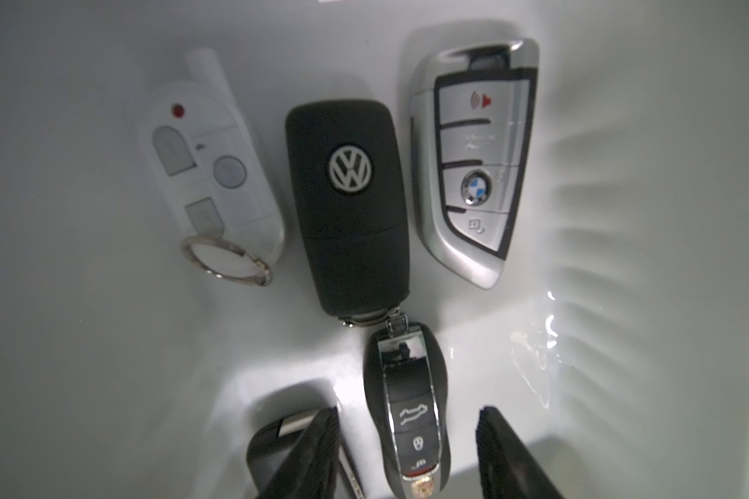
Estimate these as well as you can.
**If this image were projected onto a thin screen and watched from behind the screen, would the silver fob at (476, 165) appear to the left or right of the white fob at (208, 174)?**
left

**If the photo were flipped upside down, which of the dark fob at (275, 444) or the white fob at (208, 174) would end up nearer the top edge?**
the dark fob

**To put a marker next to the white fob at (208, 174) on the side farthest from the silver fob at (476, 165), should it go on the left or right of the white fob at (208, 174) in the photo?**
left

